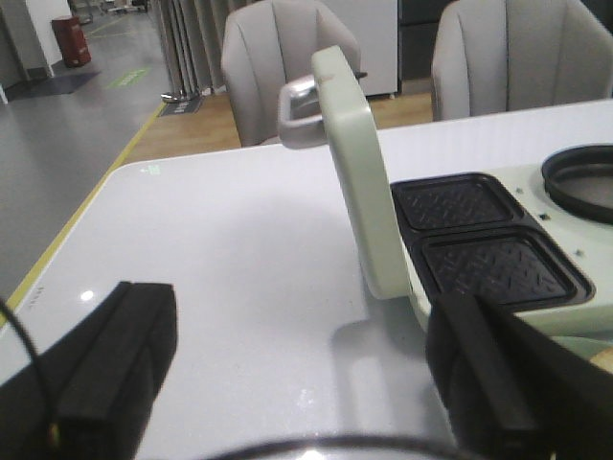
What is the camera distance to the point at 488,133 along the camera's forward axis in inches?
32.57

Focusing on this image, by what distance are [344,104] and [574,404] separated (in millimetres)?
266

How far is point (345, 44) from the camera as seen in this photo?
5.310 ft

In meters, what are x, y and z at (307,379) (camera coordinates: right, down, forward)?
(0.001, 0.153, 0.424)

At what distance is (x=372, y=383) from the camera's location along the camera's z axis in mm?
410

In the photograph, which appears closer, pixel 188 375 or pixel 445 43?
pixel 188 375

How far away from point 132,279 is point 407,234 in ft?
1.126

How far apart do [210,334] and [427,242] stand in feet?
0.791

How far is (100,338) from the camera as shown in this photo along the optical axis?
0.084 m

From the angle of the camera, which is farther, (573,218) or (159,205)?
(159,205)

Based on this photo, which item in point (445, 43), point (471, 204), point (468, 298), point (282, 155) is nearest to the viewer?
point (468, 298)

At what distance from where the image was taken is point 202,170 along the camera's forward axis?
2.760 feet

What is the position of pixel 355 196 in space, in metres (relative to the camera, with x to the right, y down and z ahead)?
(0.032, -0.008, 0.312)

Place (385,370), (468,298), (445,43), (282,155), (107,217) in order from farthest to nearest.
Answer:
(445,43), (282,155), (107,217), (385,370), (468,298)

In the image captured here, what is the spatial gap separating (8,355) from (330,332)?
33.7 cm

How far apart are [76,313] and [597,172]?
0.626 m

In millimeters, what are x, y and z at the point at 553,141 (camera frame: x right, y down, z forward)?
(401, -110, 773)

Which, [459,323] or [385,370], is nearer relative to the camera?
[459,323]

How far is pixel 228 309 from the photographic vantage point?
517 mm

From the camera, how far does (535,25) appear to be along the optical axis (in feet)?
4.209

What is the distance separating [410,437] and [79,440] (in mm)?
347

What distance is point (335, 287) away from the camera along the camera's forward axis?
0.525m

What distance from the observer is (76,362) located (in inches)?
3.06
